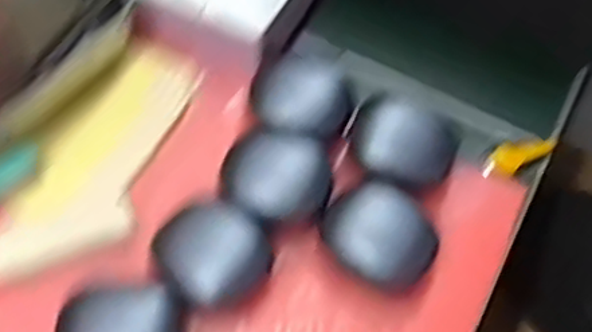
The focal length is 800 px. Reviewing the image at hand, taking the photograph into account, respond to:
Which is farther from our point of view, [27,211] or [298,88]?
[298,88]

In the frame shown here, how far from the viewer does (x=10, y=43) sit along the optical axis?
1.303ft

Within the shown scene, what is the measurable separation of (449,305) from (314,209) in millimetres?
84

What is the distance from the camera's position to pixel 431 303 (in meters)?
0.412

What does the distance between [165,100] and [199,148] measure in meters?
0.037

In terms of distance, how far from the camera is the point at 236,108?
17.40 inches

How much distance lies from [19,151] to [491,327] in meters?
0.389

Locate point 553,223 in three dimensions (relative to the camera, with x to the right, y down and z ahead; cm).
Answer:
(19.0, 4.2, 60.0)

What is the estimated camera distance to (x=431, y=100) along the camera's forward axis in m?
0.479

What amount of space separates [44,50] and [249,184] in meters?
0.130

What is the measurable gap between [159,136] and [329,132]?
9.2 cm

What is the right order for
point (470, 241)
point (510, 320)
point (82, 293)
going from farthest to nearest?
point (510, 320) > point (470, 241) > point (82, 293)

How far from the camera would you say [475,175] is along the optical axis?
0.448 meters

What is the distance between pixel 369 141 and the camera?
428mm

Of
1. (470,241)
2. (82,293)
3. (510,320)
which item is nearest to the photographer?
(82,293)

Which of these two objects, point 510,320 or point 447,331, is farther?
point 510,320

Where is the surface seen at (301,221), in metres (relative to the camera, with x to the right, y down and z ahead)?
(0.003, 0.028, 0.405)

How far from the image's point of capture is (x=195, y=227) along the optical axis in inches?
15.63

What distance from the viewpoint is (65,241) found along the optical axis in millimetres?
398

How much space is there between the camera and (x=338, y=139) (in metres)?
0.433

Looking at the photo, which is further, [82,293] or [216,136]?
[216,136]

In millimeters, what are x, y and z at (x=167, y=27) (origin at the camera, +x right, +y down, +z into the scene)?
(-73, -79, 454)

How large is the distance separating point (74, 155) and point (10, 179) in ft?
0.113
